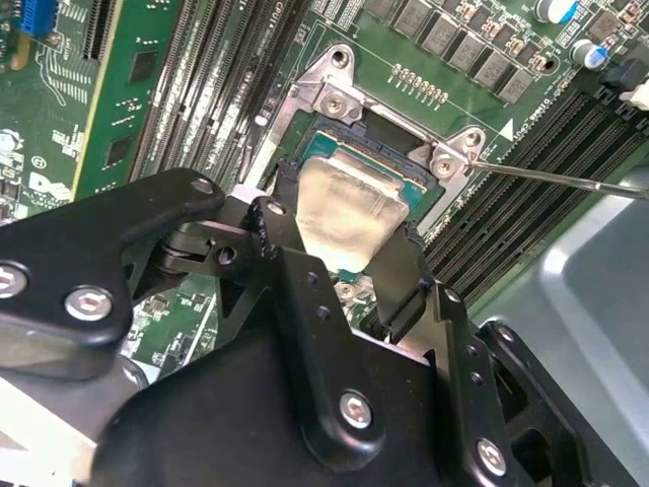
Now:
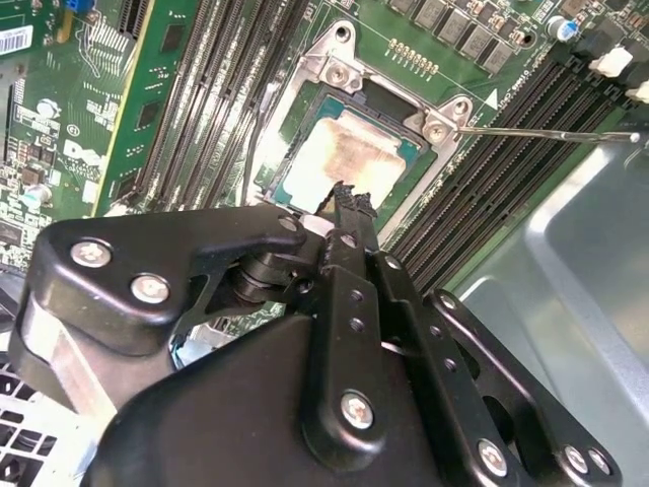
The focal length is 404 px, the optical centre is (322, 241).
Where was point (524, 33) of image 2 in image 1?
[546, 59]
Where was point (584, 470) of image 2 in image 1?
out of view
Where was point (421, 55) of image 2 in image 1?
[428, 82]
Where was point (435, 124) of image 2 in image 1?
[444, 158]
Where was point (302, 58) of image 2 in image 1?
[294, 85]
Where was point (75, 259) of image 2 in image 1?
out of view
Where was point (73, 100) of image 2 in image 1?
[37, 131]
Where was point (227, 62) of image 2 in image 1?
[209, 89]
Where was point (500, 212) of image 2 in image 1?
[513, 250]
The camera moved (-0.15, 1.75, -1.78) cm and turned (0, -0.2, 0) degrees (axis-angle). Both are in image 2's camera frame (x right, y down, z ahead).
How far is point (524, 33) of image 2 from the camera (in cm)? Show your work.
In image 1: (546, 59)
Lens distortion: small
With the camera's turn undone = (546, 59) rotated by (0, 0.2, 0) degrees = (548, 59)
Parallax in y = 59 − 33 = 26 px
Pixels from centre = 59 − 241 = -182 px
Depth = (focal length × move down − pixels from centre × move ahead) ÷ parallax = (404 × 1.75 − (-182) × (-1.78)) ÷ 26 = (707 − 323.96) ÷ 26 = 383.04 ÷ 26 = 14.7 cm
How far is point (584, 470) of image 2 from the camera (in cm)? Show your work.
In image 1: out of view, so can't triangulate
Estimated depth ≈ 7.9 cm
